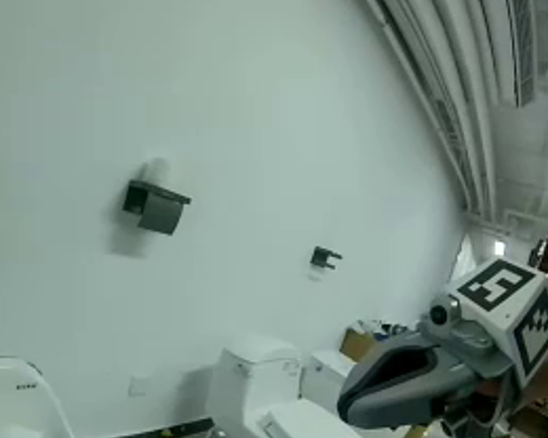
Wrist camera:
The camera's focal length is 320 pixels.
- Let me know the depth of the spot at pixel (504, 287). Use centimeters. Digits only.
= 25.1
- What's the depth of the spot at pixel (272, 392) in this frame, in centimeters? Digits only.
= 119.9
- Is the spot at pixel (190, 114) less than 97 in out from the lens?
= yes
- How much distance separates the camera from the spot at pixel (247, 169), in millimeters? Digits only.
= 1360
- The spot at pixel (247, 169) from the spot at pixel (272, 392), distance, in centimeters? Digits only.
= 94.9
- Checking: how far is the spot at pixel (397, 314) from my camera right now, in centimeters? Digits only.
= 336.2
